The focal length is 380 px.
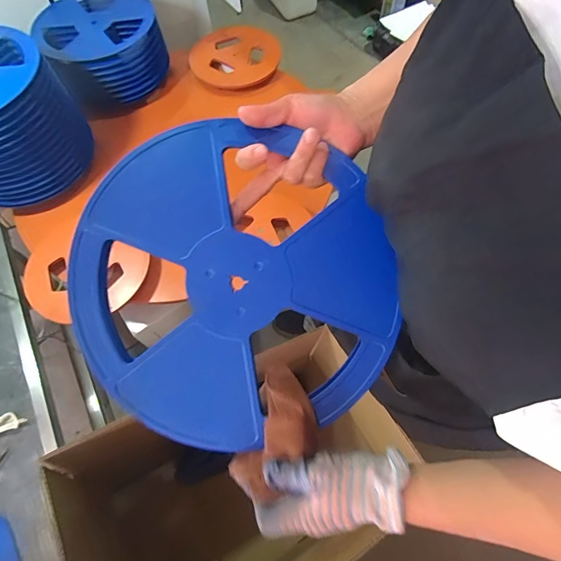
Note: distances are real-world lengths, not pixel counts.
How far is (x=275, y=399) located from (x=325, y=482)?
0.082 m

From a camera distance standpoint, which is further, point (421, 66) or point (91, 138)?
point (91, 138)

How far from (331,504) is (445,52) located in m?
0.336

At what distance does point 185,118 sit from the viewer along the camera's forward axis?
1076 millimetres

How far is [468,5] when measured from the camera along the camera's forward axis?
203mm

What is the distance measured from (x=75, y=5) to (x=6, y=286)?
0.764 m

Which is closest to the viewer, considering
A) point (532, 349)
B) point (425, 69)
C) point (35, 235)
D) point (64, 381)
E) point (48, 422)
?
point (532, 349)

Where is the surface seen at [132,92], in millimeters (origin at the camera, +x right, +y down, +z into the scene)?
(-409, -519, 1044)

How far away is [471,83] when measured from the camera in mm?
204

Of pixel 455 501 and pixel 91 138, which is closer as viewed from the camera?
pixel 455 501

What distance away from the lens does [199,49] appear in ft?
3.702

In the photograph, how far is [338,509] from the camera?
0.308m

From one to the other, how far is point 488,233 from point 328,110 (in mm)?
211

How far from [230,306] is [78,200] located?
77.8cm

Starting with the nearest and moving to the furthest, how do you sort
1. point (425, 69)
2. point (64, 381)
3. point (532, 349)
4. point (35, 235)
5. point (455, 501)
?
1. point (532, 349)
2. point (425, 69)
3. point (455, 501)
4. point (35, 235)
5. point (64, 381)

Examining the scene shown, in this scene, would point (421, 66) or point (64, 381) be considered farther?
point (64, 381)

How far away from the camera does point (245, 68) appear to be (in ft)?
3.629

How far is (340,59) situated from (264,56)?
0.947 metres

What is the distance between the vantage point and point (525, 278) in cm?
19.8

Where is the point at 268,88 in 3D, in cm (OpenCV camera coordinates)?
(-3.5, -56.7, 111.1)

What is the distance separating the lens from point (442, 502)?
0.294 m

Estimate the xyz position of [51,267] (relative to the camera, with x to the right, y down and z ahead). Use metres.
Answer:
(-0.508, -0.029, 0.845)

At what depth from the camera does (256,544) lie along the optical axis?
0.971 metres
